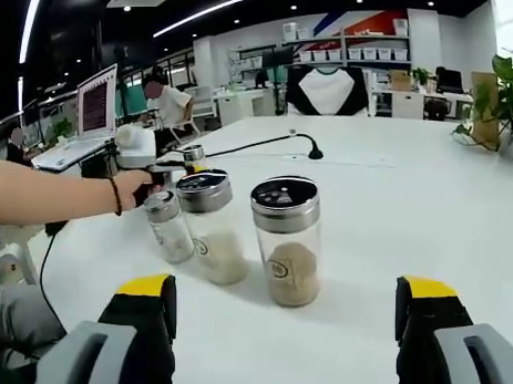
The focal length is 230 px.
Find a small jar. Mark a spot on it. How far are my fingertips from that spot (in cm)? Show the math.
Where the fingertips would meet: pixel (305, 270), depth ≈ 12.8 cm
Small jar: pixel (284, 201), depth ≈ 16.4 cm
Forward = object depth - fingertip depth = 16.4 - 12.8 = 3.6 cm
Right of the fingertips ≈ -1.2 cm
Down from the fingertips ≈ -3.6 cm
Total distance = sqrt(forward^2 + right^2 + down^2) = sqrt(3.6^2 + (-1.2)^2 + (-3.6)^2) = 5.2 cm
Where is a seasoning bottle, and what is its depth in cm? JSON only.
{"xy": [161, 207], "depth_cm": 24.0}
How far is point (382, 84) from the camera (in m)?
2.97
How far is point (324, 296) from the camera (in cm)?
21.4
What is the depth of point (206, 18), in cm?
463.9
